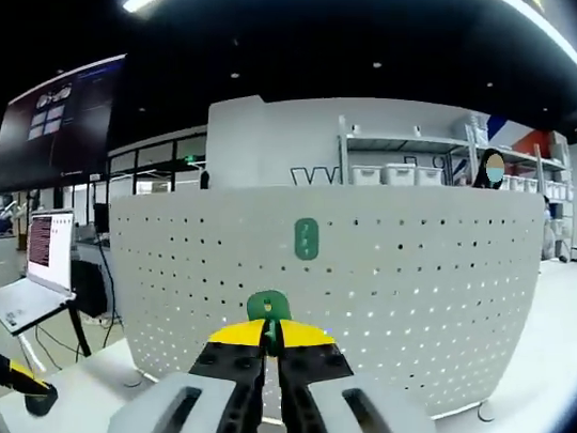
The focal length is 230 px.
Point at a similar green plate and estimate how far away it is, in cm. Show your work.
Location: (307, 238)
Edge pixels: (306, 218), (306, 260)
Span in pixels = 260 − 218 = 42 px
Physical span ≈ 4.5 cm
Depth = focal length × physical span ÷ span in pixels = 230 × 4.5 ÷ 42 = 24.6 cm
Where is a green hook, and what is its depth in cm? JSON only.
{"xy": [268, 308], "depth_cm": 12.6}
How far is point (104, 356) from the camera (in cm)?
35.6
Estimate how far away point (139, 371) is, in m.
0.345
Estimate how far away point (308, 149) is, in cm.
264.4
